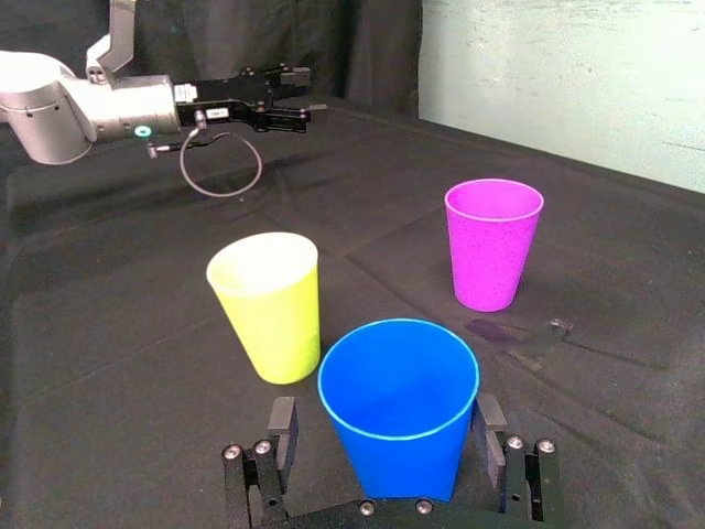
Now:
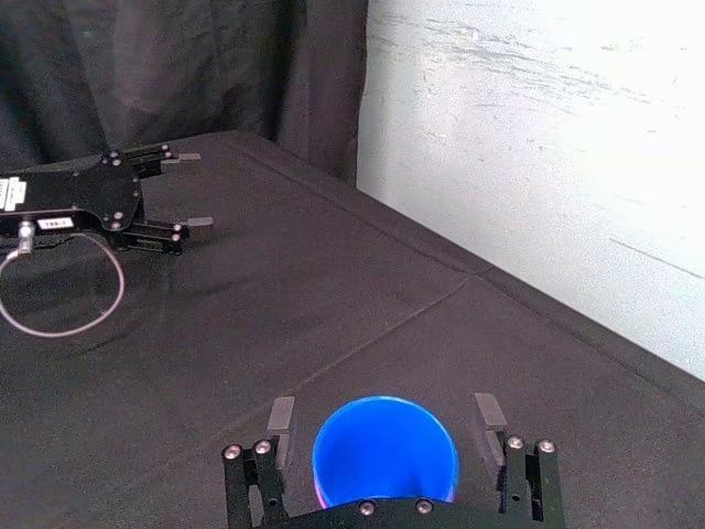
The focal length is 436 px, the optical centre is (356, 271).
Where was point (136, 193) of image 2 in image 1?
[269, 90]
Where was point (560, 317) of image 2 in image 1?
[612, 178]
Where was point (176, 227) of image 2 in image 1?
[302, 110]
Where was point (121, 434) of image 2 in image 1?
hidden
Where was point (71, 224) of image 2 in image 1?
[227, 114]
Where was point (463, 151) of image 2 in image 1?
[516, 89]
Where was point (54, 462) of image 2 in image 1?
hidden
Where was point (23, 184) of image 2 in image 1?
[194, 87]
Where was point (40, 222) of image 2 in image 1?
[207, 111]
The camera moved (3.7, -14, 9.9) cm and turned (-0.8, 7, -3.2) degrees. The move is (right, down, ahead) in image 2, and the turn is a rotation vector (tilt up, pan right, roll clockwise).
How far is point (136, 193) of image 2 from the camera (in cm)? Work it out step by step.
In image 1: (269, 90)
Lens distortion: small
With the camera's turn undone = (269, 90) rotated by (0.8, -7, 3.2) degrees = (222, 71)
Parallax in y = 71 - 193 = -122 px
Pixels from centre = 71 - 271 = -200 px
Depth = (focal length · move down - pixels from centre · move ahead) / parallax = (436 · (-14) - (-200) · 9.9) / (-122) = (-6104 - (-1980)) / (-122) = -4124 / (-122) = 33.8 cm
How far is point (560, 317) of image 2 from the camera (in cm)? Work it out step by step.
In image 1: (612, 178)
Lens distortion: small
With the camera's turn undone = (612, 178) rotated by (0.8, -7, 3.2) degrees = (550, 190)
Parallax in y = 190 - 317 = -127 px
Pixels from centre = 190 - 271 = -81 px
Depth = (focal length · move down - pixels from centre · move ahead) / parallax = (436 · (-14) - (-81) · 9.9) / (-127) = (-6104 - (-801.9)) / (-127) = -5302.1 / (-127) = 41.7 cm
